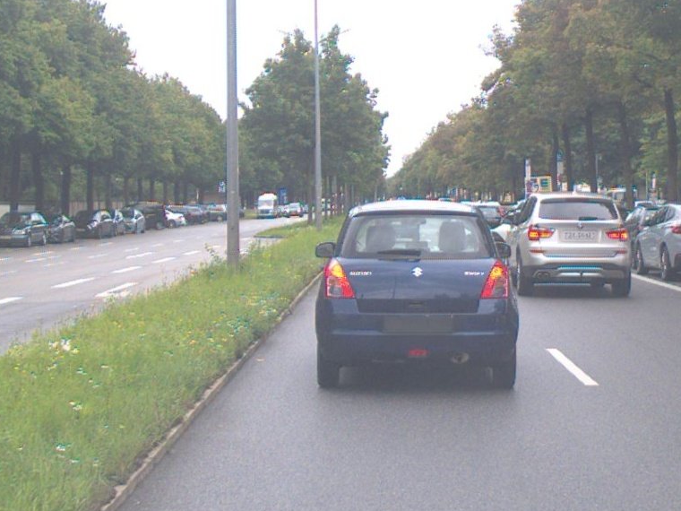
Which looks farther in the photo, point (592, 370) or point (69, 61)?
point (69, 61)

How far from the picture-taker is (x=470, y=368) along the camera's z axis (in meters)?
11.2

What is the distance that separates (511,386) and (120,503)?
15.8 feet

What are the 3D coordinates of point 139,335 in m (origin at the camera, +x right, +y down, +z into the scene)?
(-1.74, 0.66, 12.72)

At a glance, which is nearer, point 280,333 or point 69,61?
point 280,333

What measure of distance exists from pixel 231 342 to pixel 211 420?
2706 mm

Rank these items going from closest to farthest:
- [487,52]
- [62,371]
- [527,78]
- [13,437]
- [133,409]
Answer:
[13,437], [133,409], [62,371], [527,78], [487,52]

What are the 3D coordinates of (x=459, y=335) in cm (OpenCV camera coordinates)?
(90, 58, 1098)

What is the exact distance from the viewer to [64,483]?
267 inches

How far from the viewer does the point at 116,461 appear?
25.0ft

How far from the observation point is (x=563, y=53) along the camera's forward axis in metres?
51.2

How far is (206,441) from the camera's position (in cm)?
947

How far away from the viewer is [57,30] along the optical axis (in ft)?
231

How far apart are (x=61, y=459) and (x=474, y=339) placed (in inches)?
176

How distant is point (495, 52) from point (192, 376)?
213 feet

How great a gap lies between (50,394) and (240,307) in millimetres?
7592

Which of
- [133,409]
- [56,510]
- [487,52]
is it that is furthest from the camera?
[487,52]

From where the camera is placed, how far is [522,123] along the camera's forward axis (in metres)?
75.1

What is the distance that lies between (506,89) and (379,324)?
56048 millimetres

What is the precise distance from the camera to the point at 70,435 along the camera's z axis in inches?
306

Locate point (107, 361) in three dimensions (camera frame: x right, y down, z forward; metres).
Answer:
(-1.65, 0.72, 10.45)

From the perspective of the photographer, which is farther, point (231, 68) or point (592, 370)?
point (231, 68)

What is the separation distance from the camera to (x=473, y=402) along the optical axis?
36.5 feet
